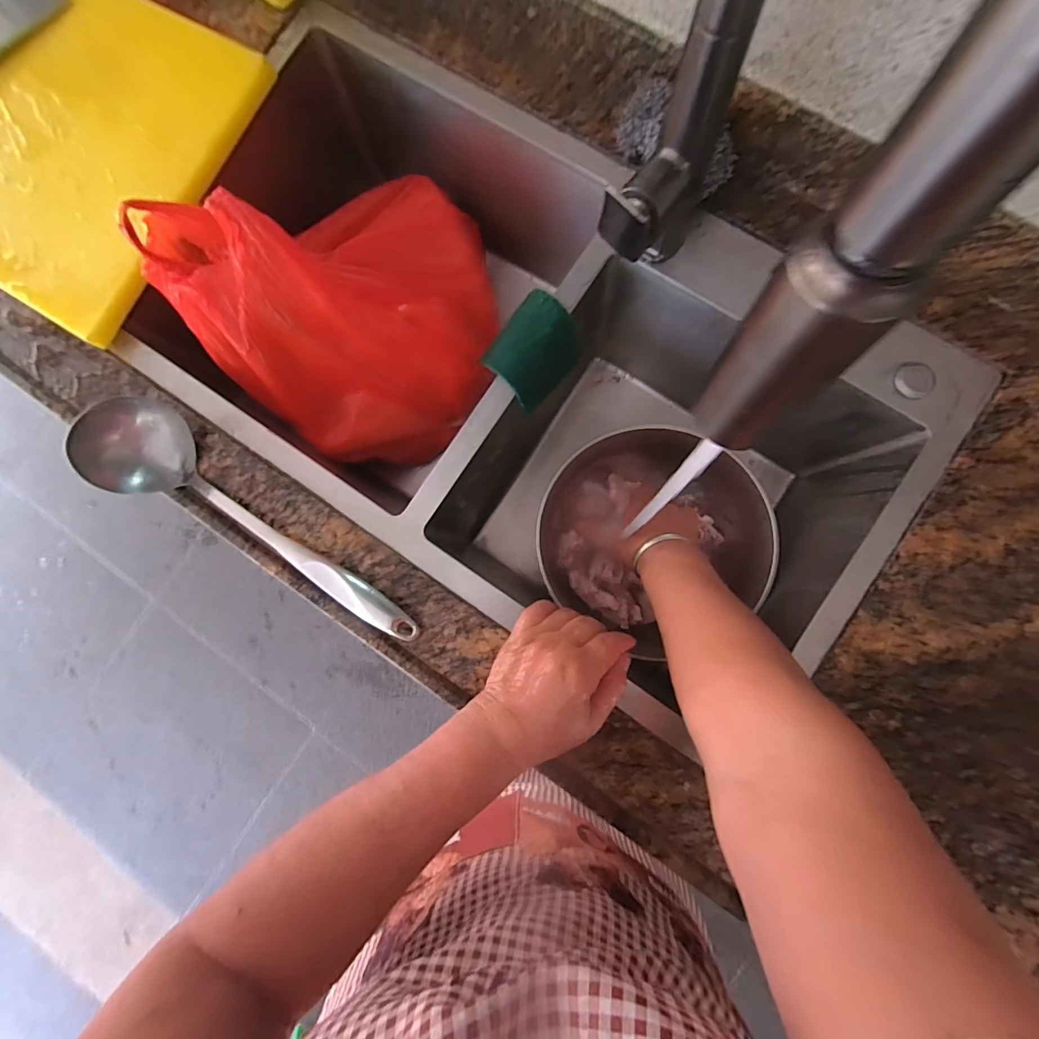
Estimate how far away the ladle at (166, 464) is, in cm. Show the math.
Edges: (64, 450), (420, 631)
Physical size: about 37.1 cm
Size in pixels = sqrt((420 - 64)^2 + (631 - 450)^2) = 399 px
Focal length: about 440 px
Depth = focal length * physical size / size in pixels = 440 * 37.1 / 399 = 40.9 cm
